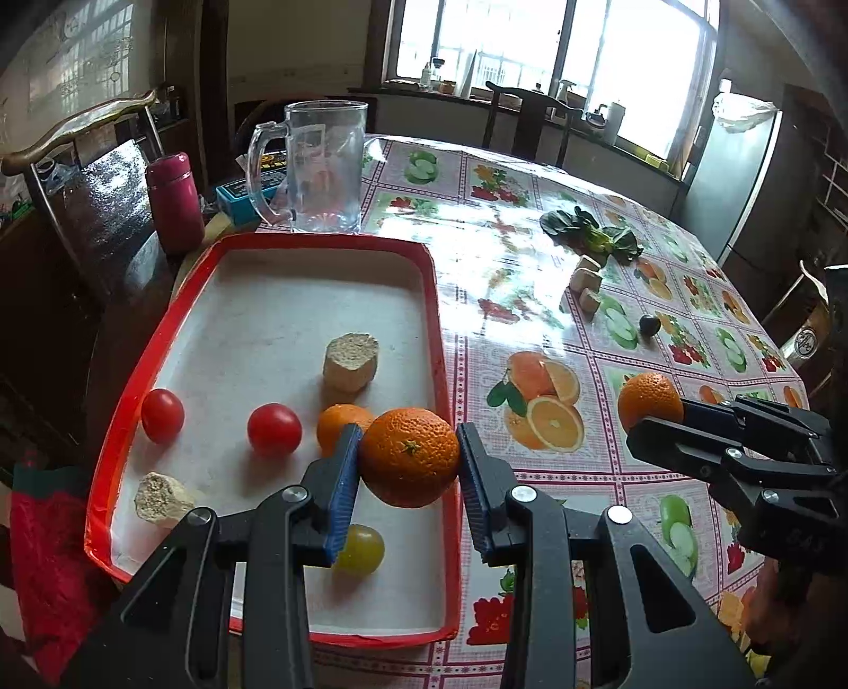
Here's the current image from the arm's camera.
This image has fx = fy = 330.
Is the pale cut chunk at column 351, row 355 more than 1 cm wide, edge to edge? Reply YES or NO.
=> YES
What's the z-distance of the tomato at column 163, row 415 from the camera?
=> Around 15.4 cm.
